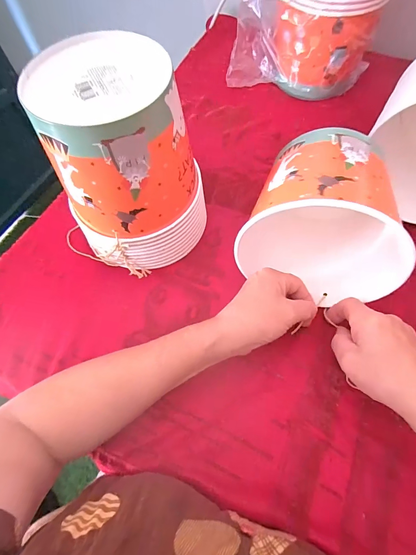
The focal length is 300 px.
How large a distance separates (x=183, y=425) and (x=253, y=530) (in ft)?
0.351

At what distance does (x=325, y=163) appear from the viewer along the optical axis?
0.927 ft

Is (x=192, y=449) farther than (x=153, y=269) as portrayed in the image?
No

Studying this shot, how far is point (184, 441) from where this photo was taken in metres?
0.308

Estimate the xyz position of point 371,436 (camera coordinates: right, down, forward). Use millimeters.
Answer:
(166, 162, 307)

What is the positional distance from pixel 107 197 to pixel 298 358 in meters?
0.266

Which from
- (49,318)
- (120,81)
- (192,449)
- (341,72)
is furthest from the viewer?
(341,72)

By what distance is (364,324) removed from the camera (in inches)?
11.31

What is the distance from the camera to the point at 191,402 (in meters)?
0.324

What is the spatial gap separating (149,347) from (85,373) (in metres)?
0.064

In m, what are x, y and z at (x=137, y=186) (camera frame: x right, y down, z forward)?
(-0.067, -0.086, 0.288)

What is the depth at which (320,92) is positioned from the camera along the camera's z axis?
528 mm

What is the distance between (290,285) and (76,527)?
10.61 inches

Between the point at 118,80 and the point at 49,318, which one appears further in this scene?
the point at 49,318

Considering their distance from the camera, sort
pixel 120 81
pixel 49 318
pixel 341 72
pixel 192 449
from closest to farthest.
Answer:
pixel 120 81 < pixel 192 449 < pixel 49 318 < pixel 341 72

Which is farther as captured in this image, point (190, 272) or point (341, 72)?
point (341, 72)

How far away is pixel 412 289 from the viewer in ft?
1.244

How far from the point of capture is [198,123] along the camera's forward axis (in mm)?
520

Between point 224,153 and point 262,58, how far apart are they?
0.214 m

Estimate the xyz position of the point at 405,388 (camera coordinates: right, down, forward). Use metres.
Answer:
(0.164, 0.092, 0.252)

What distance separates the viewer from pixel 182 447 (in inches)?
12.03

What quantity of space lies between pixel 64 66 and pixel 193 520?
399 mm

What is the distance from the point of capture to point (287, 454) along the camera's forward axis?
30.4 centimetres
